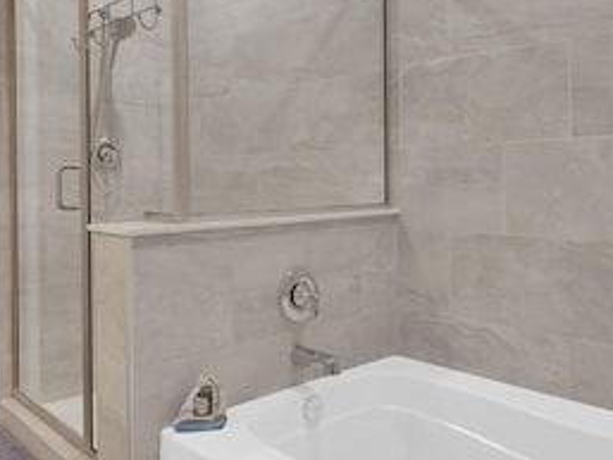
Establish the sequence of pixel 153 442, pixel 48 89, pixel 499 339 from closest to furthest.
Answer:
pixel 153 442 → pixel 499 339 → pixel 48 89

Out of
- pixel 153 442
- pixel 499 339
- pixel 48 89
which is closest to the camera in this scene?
pixel 153 442

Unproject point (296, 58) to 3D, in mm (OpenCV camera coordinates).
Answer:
(-55, -753, 2721)

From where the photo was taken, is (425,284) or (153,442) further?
(425,284)

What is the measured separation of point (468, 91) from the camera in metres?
2.26

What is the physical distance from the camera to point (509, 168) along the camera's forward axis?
7.16 ft

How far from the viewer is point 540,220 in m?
2.12

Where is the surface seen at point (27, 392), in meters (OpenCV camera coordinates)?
(-1.31, 0.75, 2.89)

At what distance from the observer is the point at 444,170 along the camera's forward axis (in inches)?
92.8

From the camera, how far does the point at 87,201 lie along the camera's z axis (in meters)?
2.51

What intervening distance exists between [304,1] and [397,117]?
2.27 feet

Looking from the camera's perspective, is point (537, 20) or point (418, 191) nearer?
point (537, 20)

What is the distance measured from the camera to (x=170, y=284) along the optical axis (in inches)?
71.9

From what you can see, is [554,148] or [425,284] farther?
[425,284]

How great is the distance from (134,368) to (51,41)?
5.51ft

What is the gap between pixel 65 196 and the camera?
2.67 m

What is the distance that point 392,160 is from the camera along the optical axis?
2.52 meters

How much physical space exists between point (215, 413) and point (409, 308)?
38.2 inches

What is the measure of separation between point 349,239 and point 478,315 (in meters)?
0.51

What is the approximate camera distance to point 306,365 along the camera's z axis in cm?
216

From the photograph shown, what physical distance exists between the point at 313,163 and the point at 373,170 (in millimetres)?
256

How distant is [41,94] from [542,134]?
2093 mm

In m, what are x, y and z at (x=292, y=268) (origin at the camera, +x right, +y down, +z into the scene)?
(-0.06, 0.12, 2.13)
